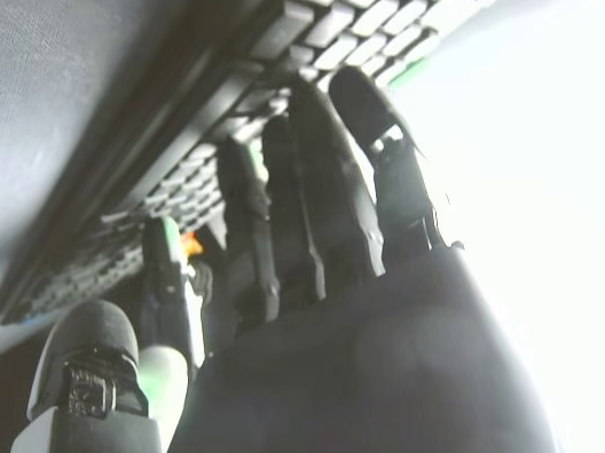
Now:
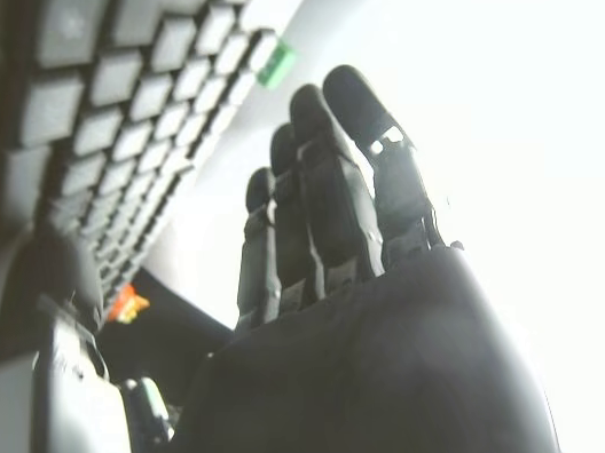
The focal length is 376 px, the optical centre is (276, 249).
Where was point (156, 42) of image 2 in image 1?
[367, 10]
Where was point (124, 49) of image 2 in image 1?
[349, 7]
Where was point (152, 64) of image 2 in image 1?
[353, 28]
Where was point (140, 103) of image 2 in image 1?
[326, 55]
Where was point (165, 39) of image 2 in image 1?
[375, 9]
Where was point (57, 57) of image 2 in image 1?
out of view
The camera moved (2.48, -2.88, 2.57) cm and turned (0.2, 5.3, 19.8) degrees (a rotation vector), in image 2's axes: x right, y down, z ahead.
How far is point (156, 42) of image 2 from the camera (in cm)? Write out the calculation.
Same point in image 1: (367, 10)
Lens distortion: small
Corrected for the turn = (367, 10) rotated by (-0.2, -5.3, -19.8) degrees = (247, 3)
Parallax in x = 247 − 156 = 91 px
Pixels from centre = 247 − 276 = -29 px
Depth = (focal length × move right − pixels from centre × move ahead) ÷ parallax = (376 × 2.48 − (-29) × 2.57) ÷ 91 = (932.48 − (-74.53)) ÷ 91 = 1007.01 ÷ 91 = 11.1 cm
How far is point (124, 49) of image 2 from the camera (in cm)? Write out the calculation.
Same point in image 1: (349, 7)
Lens distortion: small
Corrected for the turn = (349, 7) rotated by (-0.2, -5.3, -19.8) degrees = (229, 5)
Parallax in x = 229 − 124 = 105 px
Pixels from centre = 229 − 276 = -47 px
Depth = (focal length × move right − pixels from centre × move ahead) ÷ parallax = (376 × 2.48 − (-47) × 2.57) ÷ 105 = (932.48 − (-120.79)) ÷ 105 = 1053.27 ÷ 105 = 10.0 cm
